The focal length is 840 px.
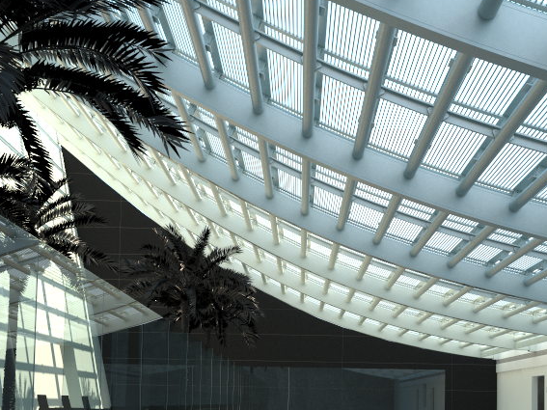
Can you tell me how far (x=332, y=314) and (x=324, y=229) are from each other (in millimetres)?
18278

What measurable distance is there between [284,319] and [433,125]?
27.8 meters

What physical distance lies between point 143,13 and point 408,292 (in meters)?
15.4

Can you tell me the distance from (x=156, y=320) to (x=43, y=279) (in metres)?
6.86

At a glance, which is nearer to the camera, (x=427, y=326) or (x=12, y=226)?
(x=12, y=226)

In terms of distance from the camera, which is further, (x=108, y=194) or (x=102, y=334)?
(x=108, y=194)

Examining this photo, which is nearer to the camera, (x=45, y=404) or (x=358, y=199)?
(x=45, y=404)

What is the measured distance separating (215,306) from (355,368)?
11.8 metres

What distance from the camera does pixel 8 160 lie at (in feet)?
51.9

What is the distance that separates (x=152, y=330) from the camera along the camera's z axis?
49.4 feet

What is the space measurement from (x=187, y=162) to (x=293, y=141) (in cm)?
678

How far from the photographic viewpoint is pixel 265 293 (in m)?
39.4

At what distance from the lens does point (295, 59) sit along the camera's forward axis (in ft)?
40.4

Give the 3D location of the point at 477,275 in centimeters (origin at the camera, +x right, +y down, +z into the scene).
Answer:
(499, 171, 2055)

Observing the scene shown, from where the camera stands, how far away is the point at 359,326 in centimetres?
3843

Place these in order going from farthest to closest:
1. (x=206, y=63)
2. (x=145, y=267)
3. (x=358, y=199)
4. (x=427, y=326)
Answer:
(x=427, y=326)
(x=145, y=267)
(x=358, y=199)
(x=206, y=63)

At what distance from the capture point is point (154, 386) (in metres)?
15.2

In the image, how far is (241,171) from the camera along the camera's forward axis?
70.2ft

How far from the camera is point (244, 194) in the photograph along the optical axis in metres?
21.2

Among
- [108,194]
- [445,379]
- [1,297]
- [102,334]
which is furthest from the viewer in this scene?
[108,194]

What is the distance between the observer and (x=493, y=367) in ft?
126

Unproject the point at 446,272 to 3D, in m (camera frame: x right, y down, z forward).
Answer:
(4.24, 1.64, 20.60)

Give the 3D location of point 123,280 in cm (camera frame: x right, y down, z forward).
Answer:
(-704, 354, 3979)
